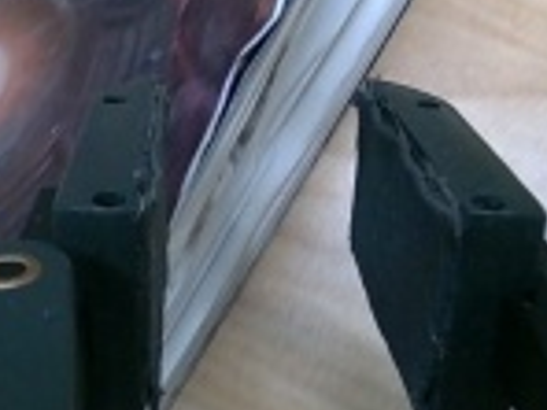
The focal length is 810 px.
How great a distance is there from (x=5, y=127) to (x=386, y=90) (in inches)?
2.97

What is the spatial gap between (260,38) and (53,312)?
0.07m

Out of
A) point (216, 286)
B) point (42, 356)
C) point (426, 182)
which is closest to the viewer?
point (42, 356)

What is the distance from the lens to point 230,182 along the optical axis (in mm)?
134

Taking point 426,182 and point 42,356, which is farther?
point 426,182

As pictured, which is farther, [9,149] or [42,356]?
[9,149]

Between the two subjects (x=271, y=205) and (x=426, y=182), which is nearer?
(x=426, y=182)

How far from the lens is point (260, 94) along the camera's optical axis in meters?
0.13

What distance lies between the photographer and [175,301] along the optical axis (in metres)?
0.13

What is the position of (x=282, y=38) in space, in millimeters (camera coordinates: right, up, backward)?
(1, 27, -130)

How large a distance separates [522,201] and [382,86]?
3.3 cm

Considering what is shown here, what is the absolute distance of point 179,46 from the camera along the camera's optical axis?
13.3 cm

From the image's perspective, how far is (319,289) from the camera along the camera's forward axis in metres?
0.14

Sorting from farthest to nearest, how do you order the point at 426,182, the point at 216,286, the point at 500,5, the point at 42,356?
the point at 500,5
the point at 216,286
the point at 426,182
the point at 42,356

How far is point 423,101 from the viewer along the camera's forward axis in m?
0.10

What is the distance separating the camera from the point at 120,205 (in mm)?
76

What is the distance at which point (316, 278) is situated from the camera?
0.457ft

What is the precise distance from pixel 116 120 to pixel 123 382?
3.0 cm

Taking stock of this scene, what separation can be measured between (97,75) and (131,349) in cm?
7.5

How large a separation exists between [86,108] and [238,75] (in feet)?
0.10

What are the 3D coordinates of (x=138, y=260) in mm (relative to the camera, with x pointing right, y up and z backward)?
(-13, -5, -75)

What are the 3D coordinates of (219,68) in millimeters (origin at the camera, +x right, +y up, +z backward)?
(-9, 22, -126)

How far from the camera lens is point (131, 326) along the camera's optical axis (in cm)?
7.7
